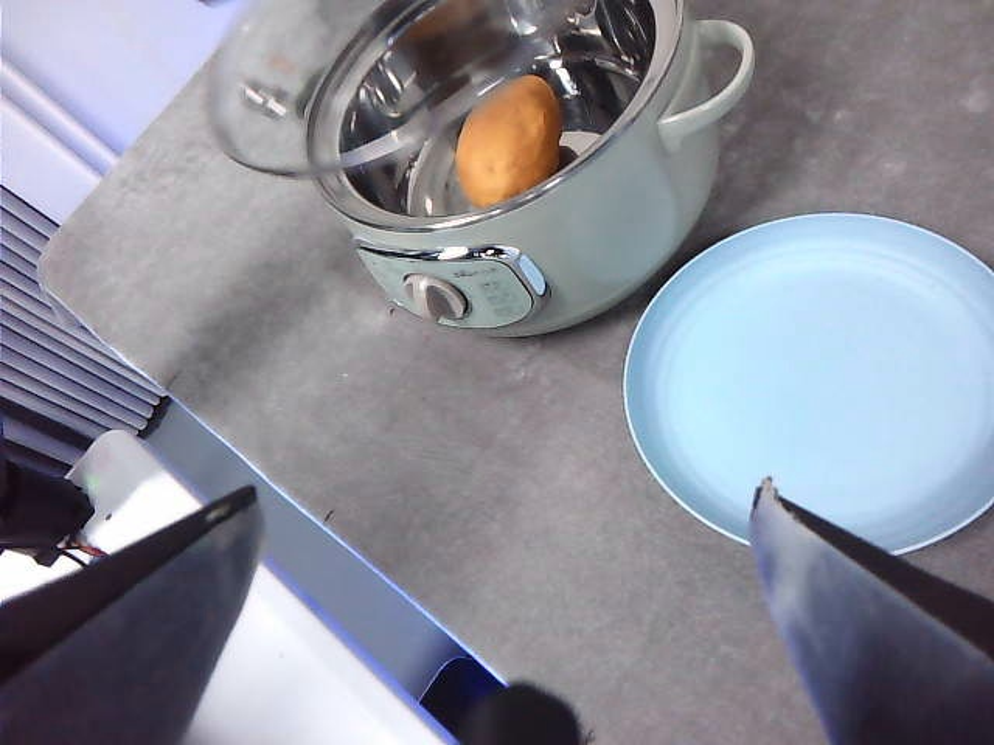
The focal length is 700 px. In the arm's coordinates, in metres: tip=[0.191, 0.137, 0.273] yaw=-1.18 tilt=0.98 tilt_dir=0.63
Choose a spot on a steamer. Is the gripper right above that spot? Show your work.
Steamer: pixel (606, 210)
Going straight down, the gripper lands at: (678, 696)
Offset right in the picture: about 0.003 m
Offset up in the picture: about 0.222 m
Picture right, in the arm's axes = (cos(yaw), sin(yaw)) = (cos(-1.18), sin(-1.18)) = (0.381, -0.925)
Picture up, in the arm's axes = (-sin(yaw), cos(yaw)) = (0.925, 0.381)
Move = offset right * picture right + offset up * picture up = 0.003 * (0.381, -0.925) + 0.222 * (0.925, 0.381) = (0.206, 0.082) m
Goal = tip + move = (0.191, 0.137) + (0.206, 0.082) = (0.397, 0.219) m
Distance to move = sqrt(0.206^2 + 0.082^2) = 0.222 m
Lined up (within 0.02 m)? 0.222 >= 0.02, so no
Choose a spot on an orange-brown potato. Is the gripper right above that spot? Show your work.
Orange-brown potato: pixel (508, 140)
Going straight down, the gripper lands at: (678, 696)
Offset right in the picture: about -0.052 m
Offset up in the picture: about 0.295 m
Picture right, in the arm's axes = (cos(yaw), sin(yaw)) = (cos(-1.18), sin(-1.18)) = (0.381, -0.925)
Picture up, in the arm's axes = (-sin(yaw), cos(yaw)) = (0.925, 0.381)
Move = offset right * picture right + offset up * picture up = -0.052 * (0.381, -0.925) + 0.295 * (0.925, 0.381) = (0.253, 0.160) m
Goal = tip + move = (0.191, 0.137) + (0.253, 0.160) = (0.444, 0.297) m
Distance to move = sqrt(0.253^2 + 0.160^2) = 0.299 m
Lined up (within 0.02 m)? 0.299 >= 0.02, so no
